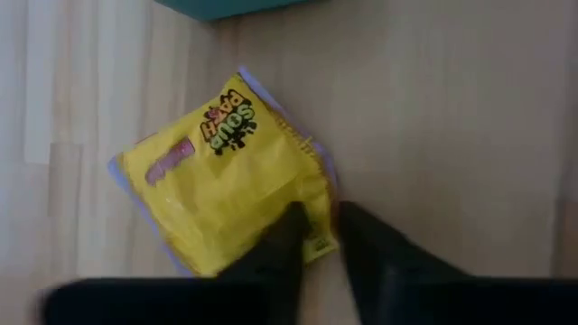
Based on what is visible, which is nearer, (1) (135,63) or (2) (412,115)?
(2) (412,115)

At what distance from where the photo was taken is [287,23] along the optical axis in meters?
0.110

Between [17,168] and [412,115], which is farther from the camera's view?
[17,168]

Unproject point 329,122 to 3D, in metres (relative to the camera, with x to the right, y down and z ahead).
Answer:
(0.014, -0.016, 0.106)

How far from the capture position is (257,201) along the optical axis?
95 millimetres

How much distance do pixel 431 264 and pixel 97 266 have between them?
0.511ft

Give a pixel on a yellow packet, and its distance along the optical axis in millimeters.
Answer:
(226,171), 96 millimeters

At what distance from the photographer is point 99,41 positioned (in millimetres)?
143

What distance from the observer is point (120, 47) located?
0.454 feet

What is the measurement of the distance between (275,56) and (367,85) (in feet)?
0.122

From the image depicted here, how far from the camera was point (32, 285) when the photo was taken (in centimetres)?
16.3

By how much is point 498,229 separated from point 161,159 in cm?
11.2

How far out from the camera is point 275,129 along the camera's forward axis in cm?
9.5

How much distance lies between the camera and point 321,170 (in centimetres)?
9.8

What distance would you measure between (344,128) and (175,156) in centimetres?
5.9

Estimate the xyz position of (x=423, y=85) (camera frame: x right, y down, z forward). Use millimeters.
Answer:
(43, -26, 95)

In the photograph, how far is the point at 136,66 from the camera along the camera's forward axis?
135 millimetres
